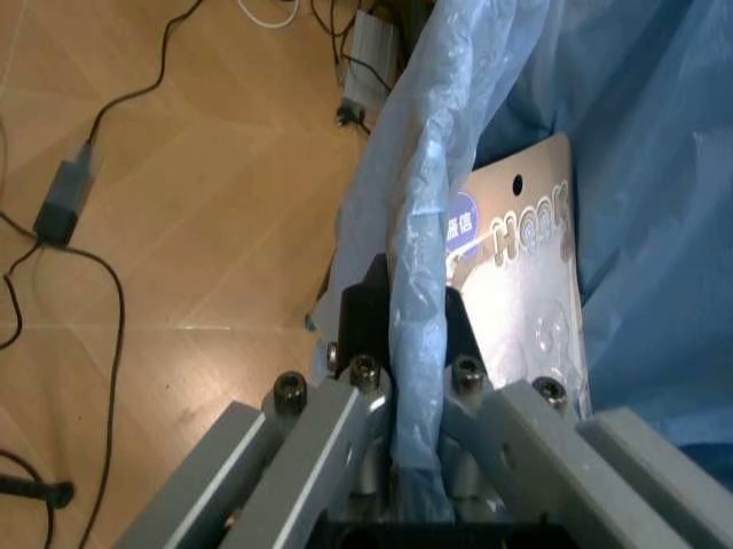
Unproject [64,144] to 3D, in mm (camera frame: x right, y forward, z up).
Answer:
(-655, 797, 218)

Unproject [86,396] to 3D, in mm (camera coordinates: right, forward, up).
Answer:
(-524, 688, -167)

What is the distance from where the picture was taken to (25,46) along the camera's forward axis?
2.726 ft

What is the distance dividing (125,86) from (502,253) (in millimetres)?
994

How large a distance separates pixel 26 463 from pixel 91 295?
0.24 meters

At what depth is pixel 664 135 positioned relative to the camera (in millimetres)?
167

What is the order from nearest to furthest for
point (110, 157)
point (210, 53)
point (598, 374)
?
point (598, 374) < point (110, 157) < point (210, 53)

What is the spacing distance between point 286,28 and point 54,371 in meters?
0.83

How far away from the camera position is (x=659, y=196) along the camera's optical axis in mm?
177

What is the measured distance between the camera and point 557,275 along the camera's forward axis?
0.20 metres

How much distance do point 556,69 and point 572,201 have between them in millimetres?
56

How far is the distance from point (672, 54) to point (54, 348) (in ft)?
3.00

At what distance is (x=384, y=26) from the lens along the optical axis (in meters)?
1.08

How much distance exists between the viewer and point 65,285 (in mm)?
727

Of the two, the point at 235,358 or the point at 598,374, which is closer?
the point at 598,374

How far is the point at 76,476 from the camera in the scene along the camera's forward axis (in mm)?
653

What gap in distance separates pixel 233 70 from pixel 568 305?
0.97 meters

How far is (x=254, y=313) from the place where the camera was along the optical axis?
810mm

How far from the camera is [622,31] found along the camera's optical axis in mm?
163

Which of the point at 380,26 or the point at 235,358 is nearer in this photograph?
the point at 235,358

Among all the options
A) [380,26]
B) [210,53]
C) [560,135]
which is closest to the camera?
[560,135]

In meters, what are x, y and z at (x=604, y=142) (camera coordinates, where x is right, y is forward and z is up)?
(0.121, 0.186, 0.051)

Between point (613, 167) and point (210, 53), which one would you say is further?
point (210, 53)
